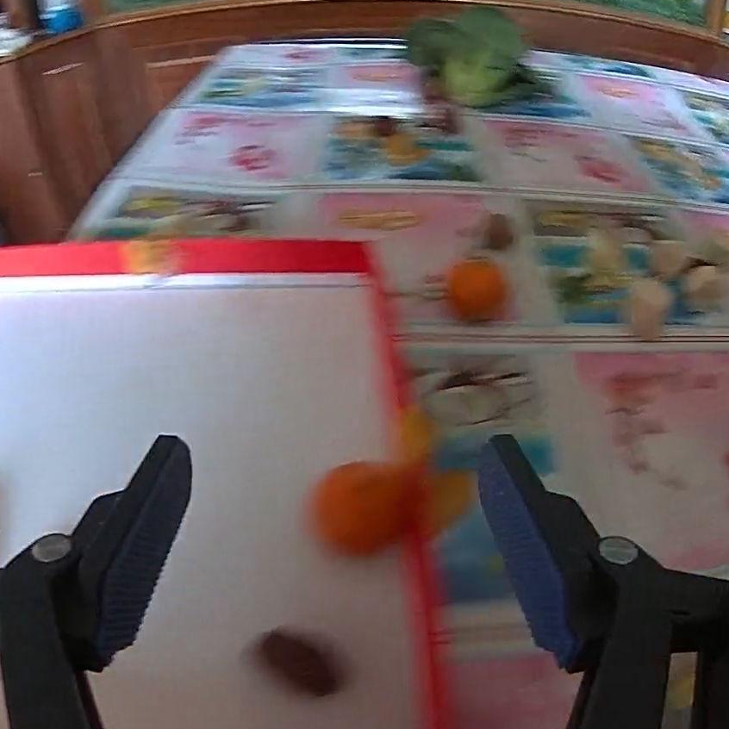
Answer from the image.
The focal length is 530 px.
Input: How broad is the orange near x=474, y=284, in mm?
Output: 32
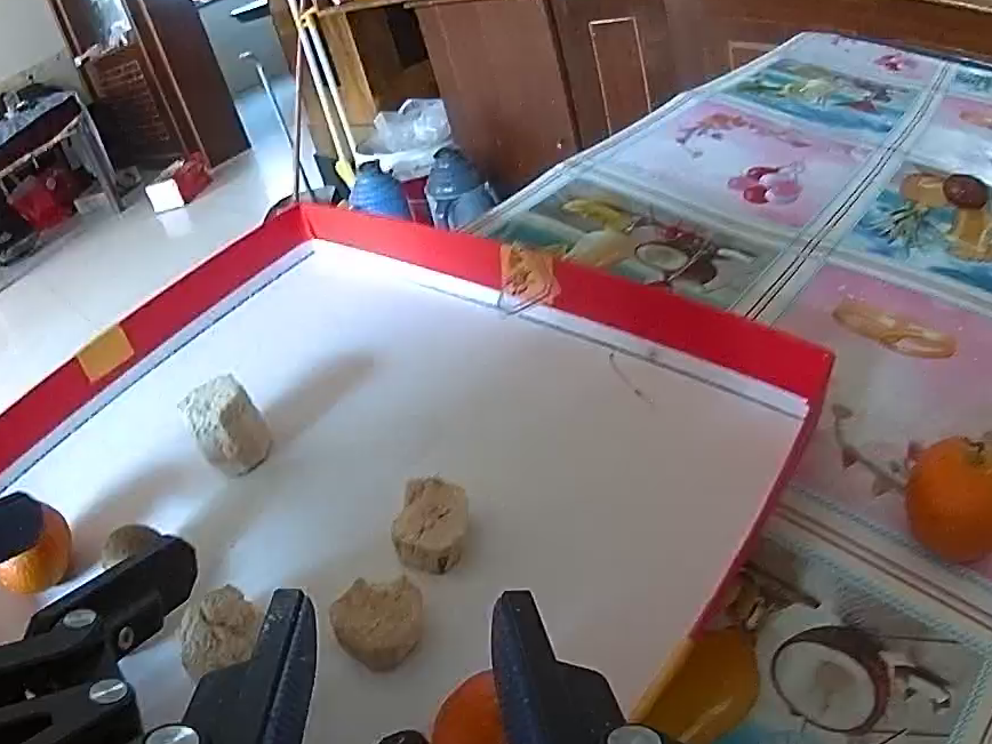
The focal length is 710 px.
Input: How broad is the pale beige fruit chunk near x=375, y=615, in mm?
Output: 24
